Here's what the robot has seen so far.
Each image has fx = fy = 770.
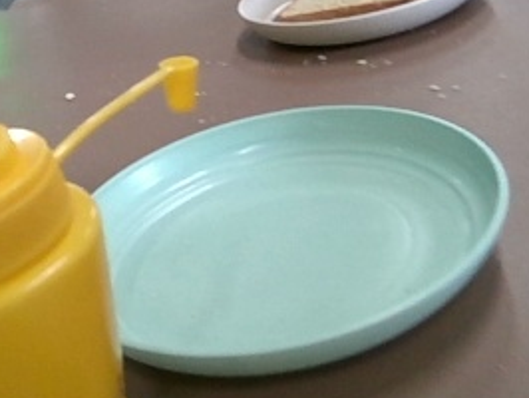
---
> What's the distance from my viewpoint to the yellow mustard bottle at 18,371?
0.123 m
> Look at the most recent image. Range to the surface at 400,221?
0.351 m
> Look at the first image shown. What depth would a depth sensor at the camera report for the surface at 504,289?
0.308 m
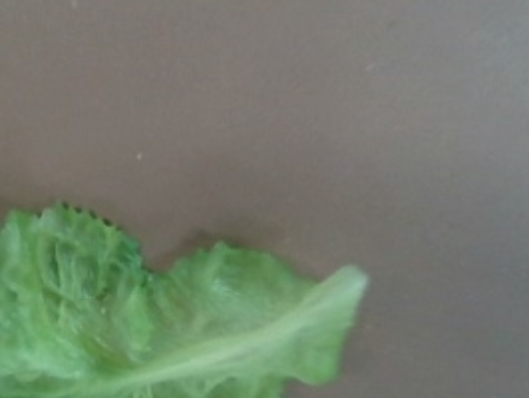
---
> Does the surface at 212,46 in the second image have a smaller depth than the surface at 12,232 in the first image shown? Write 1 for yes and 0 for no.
0
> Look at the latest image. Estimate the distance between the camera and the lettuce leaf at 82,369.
0.241 m
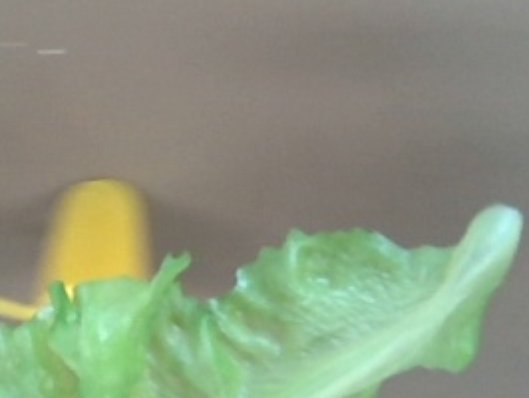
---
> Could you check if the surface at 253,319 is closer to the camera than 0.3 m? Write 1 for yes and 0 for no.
1
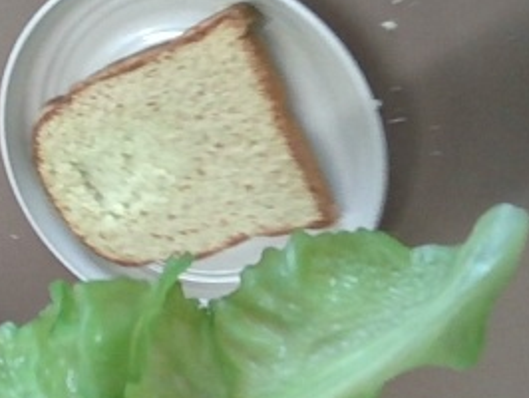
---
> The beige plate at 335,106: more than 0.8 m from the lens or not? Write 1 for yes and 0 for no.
0
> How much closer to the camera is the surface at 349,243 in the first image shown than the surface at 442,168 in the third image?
0.152 m
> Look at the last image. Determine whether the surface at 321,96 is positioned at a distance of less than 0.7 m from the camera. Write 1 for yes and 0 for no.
1
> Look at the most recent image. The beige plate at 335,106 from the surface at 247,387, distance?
0.219 m
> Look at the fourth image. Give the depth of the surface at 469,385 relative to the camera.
0.431 m
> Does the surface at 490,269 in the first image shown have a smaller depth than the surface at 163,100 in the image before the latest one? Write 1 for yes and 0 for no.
1
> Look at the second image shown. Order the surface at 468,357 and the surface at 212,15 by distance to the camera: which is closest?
the surface at 212,15
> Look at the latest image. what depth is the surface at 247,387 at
0.165 m
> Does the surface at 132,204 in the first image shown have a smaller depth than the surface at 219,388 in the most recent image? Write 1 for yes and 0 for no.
0
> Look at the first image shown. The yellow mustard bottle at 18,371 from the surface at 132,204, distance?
0.281 m
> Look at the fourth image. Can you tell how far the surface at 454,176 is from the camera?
0.380 m
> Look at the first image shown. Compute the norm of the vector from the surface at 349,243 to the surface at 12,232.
0.240 m
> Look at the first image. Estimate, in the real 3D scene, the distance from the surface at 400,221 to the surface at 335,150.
0.075 m
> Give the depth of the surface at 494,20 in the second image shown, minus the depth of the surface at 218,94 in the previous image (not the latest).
-0.220 m
